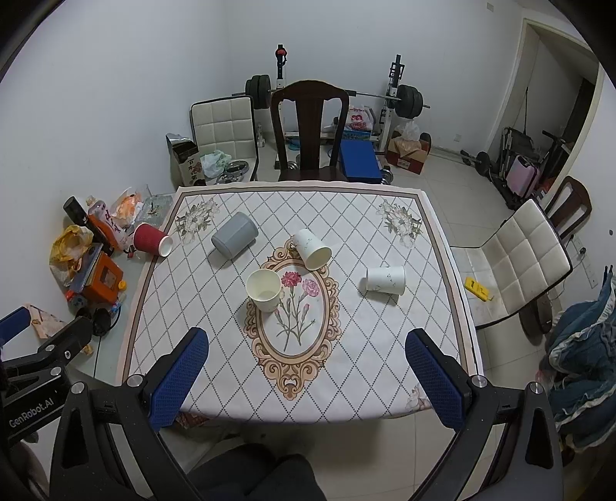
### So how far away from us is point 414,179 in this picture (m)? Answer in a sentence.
The camera is 2.00 m from point 414,179.

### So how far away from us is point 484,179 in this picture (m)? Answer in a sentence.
The camera is 2.17 m from point 484,179.

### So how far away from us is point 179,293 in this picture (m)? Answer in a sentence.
The camera is 0.55 m from point 179,293.

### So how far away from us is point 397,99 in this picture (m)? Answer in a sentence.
The camera is 1.59 m from point 397,99.

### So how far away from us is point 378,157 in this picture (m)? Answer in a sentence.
The camera is 2.13 m from point 378,157.

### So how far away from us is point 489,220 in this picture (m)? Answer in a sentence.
The camera is 1.77 m from point 489,220.

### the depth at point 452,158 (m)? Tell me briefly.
About 2.34 m.

